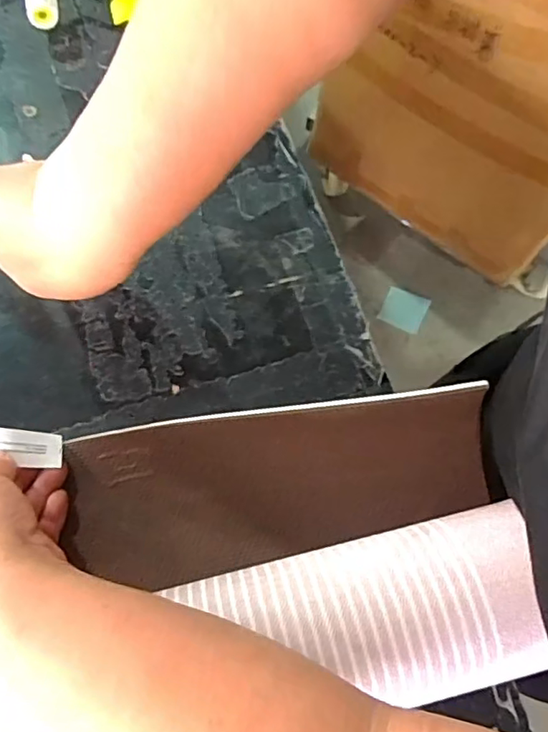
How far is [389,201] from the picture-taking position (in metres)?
1.261

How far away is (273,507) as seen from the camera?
0.386 m

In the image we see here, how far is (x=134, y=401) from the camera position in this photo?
421 millimetres

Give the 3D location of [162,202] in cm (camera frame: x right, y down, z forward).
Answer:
(-5.6, -7.8, 29.0)

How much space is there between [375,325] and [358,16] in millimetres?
1184

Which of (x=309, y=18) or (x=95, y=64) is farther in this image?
(x=95, y=64)

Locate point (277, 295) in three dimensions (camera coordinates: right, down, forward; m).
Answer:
(0.002, -0.052, 0.458)

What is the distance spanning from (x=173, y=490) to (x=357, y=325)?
19.0 cm

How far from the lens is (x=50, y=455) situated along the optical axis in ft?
1.263

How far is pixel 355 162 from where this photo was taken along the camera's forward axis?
1.183m

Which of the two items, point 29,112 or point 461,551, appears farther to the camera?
point 29,112

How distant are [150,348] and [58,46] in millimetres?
309

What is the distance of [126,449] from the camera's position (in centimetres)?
38.7

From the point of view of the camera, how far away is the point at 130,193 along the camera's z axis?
11.02 inches

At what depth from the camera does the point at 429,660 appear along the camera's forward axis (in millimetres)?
297

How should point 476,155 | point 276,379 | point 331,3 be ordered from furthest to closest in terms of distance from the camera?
point 476,155, point 276,379, point 331,3

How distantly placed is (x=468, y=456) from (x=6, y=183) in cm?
32.3

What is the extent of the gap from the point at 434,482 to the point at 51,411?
0.278 meters

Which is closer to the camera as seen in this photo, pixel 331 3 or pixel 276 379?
pixel 331 3

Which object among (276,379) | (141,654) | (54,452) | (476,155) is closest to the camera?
(141,654)

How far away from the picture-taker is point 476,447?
380 mm

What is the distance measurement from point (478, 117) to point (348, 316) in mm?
622

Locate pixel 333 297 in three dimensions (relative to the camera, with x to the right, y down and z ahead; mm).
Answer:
(45, -49, 459)
